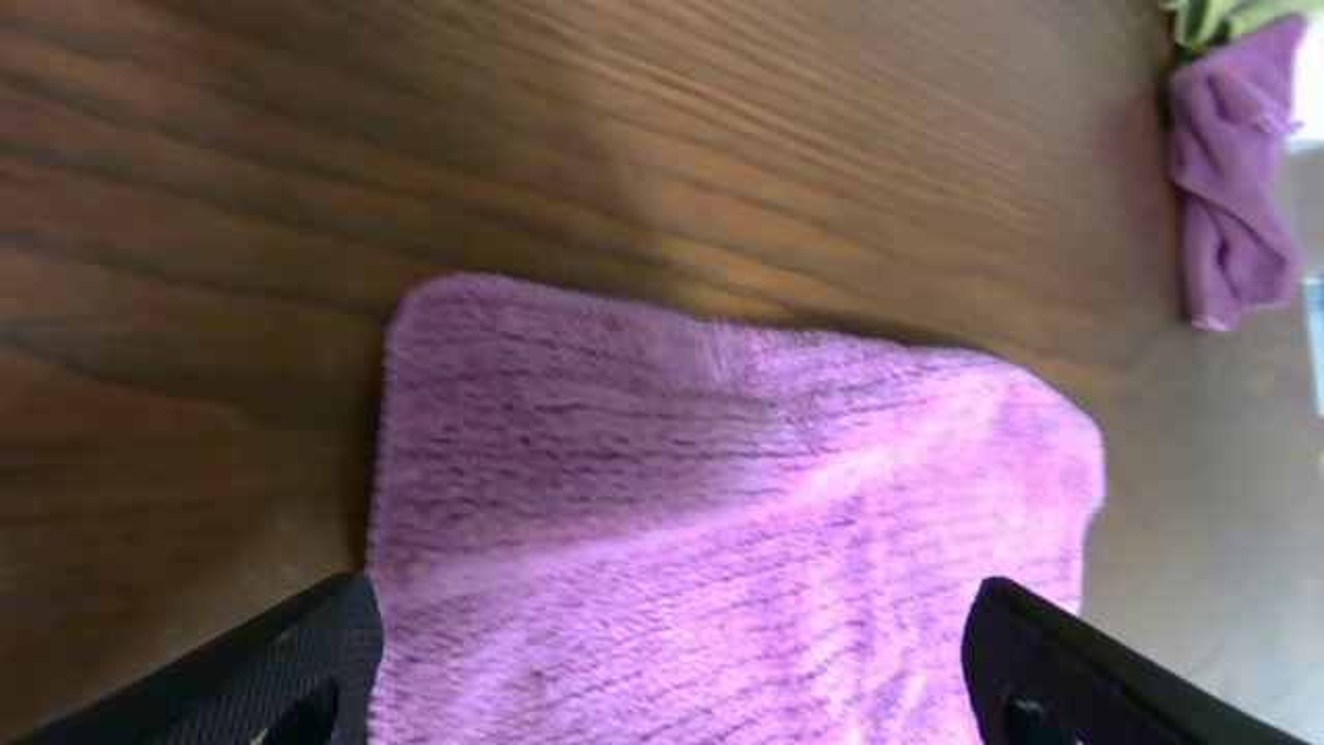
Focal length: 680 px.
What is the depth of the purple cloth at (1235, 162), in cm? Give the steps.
Physical span ≈ 18.9 cm
Edges: (1231, 328), (1239, 40)
Apparent span = √((1239 - 1231)² + (328 - 40)²) = 288 px
Depth = focal length × physical span / apparent span = 680 × 18.9 / 288 = 44.6 cm
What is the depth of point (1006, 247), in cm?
29.7
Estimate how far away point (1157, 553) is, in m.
0.373
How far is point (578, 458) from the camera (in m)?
0.151
